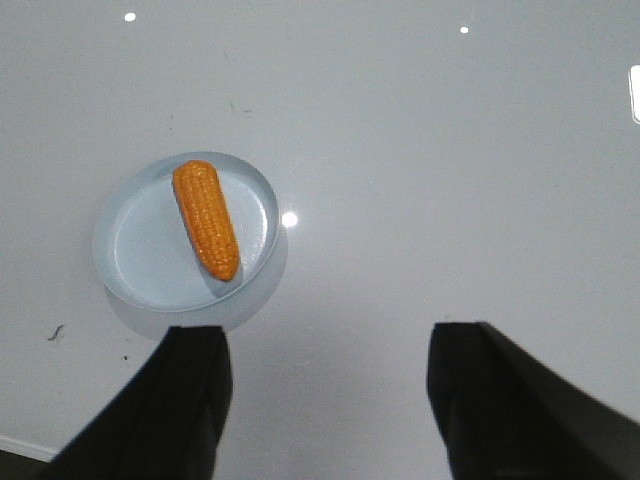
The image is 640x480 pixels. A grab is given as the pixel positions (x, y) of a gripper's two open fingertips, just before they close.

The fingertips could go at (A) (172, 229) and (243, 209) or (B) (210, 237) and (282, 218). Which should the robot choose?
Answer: A

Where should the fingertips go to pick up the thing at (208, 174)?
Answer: [[179, 236], [242, 216]]

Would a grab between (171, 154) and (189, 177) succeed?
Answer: Yes

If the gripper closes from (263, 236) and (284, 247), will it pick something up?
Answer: Yes

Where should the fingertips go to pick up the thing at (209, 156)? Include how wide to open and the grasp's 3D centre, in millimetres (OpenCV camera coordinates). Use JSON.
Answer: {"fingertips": [[249, 198], [278, 182]], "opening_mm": 34, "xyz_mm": [-56, -40, 517]}

